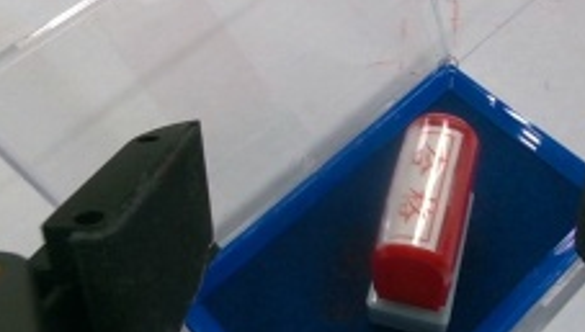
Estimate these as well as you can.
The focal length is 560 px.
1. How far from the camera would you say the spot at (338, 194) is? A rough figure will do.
19 cm
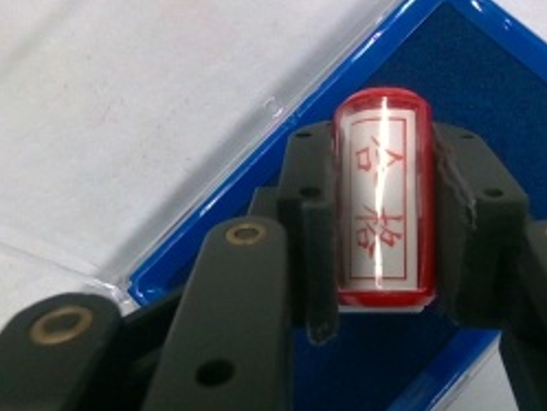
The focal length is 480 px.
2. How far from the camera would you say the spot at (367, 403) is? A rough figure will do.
12 cm
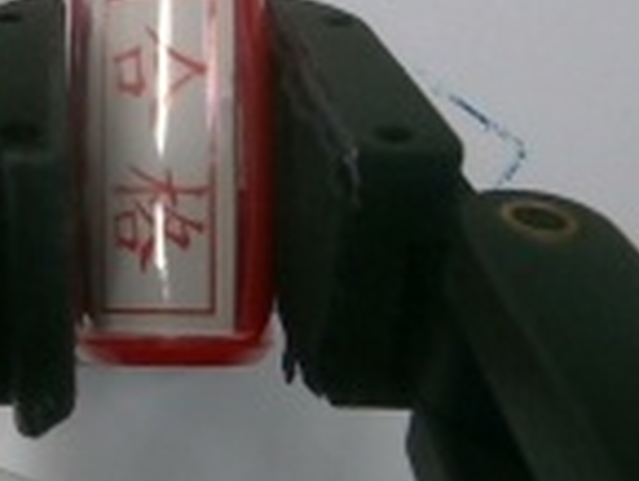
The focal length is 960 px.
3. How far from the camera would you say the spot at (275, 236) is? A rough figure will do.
11 cm
